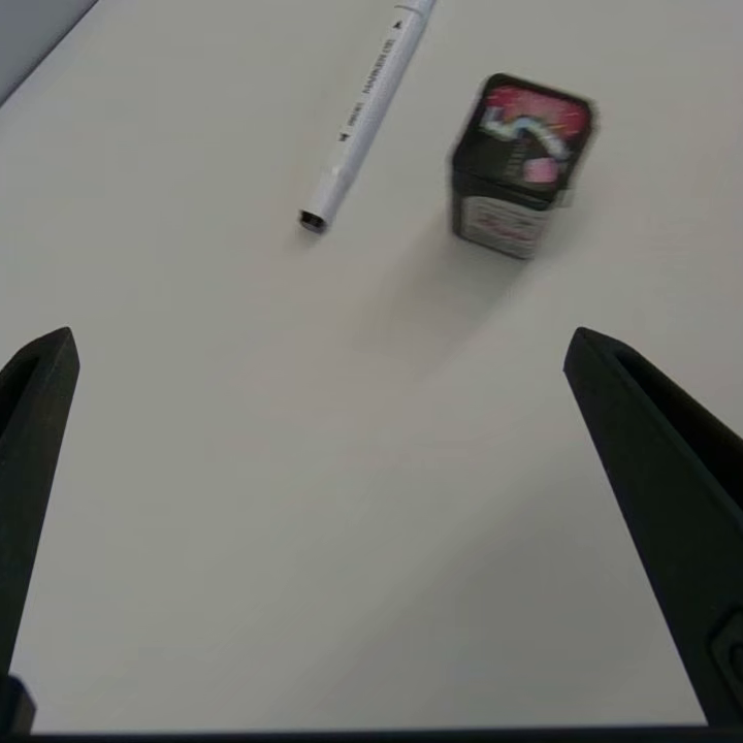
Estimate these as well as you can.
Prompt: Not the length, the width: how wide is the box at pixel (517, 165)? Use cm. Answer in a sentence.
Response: A grasp on the box at pixel (517, 165) requires a jaw opening of about 4.4 centimeters.

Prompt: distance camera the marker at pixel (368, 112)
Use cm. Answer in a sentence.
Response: Seen from the camera, the marker at pixel (368, 112) lies at a depth of 33.4 centimeters.

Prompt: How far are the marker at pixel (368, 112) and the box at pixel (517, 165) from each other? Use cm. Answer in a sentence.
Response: The straight-line distance between the marker at pixel (368, 112) and the box at pixel (517, 165) is 11.9 centimeters.

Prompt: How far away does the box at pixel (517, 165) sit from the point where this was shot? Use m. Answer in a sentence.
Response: The camera is separated from the box at pixel (517, 165) by 0.239 meters.

